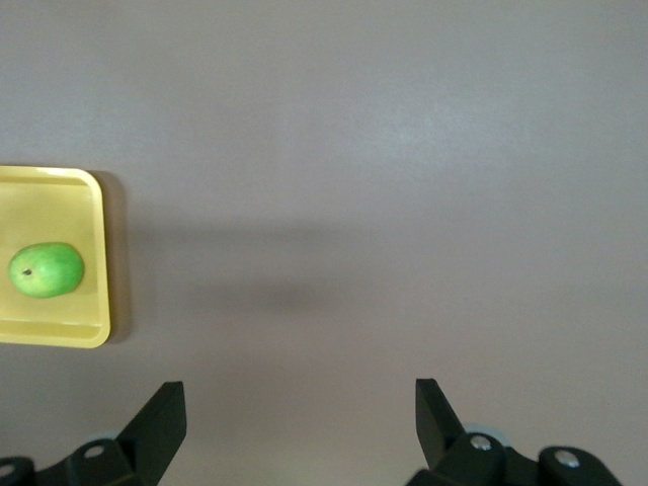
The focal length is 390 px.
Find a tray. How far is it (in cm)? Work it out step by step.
Position in the image: (48, 205)
Edges: (55, 168), (55, 345)
Apparent size = 345 − 168 = 177 px
True size ≈ 26.3 cm
Depth = focal length × true size ÷ apparent size = 390 × 26.3 ÷ 177 = 57.9 cm
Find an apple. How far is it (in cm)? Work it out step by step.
Position in the image: (46, 270)
Edges: (42, 244), (50, 297)
Apparent size = √((50 − 42)² + (297 − 244)²) = 54 px
True size ≈ 7.4 cm
Depth = focal length × true size ÷ apparent size = 390 × 7.4 ÷ 54 = 53.4 cm
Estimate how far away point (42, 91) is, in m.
0.548
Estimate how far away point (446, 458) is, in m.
0.101
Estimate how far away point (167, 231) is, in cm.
56.8
